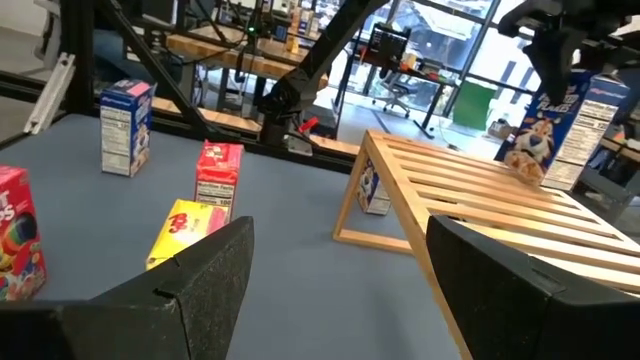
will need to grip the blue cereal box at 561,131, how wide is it 84 mm
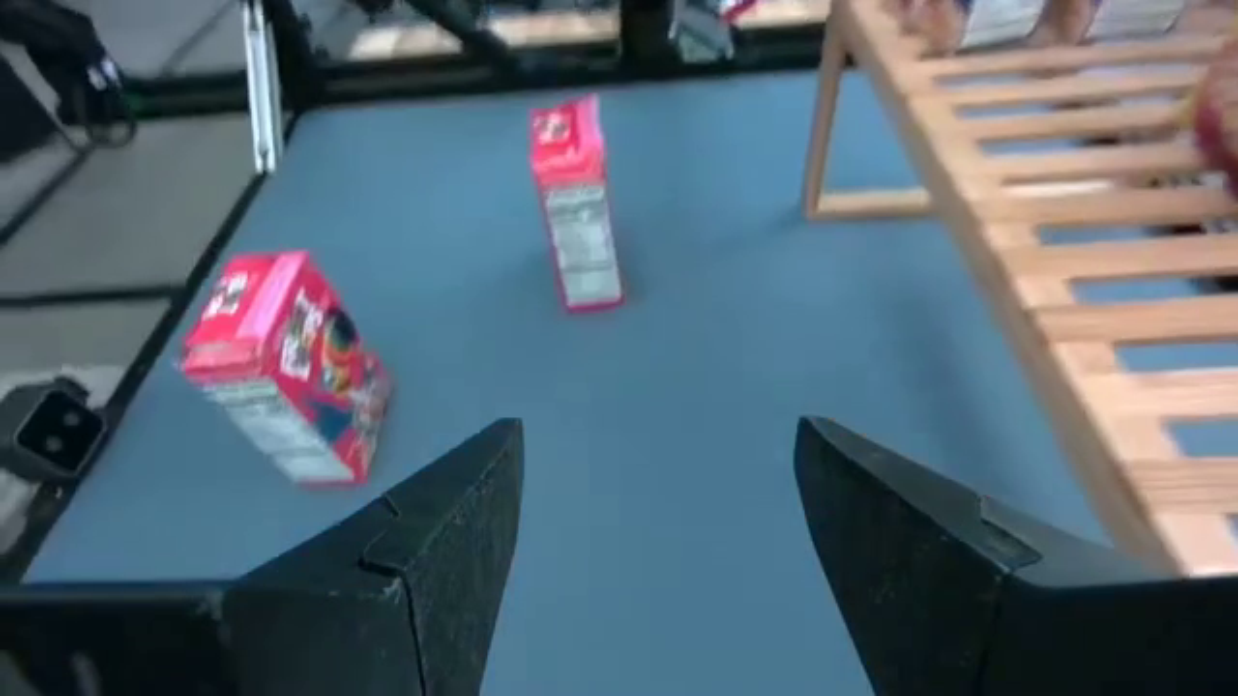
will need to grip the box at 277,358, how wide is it 79 mm
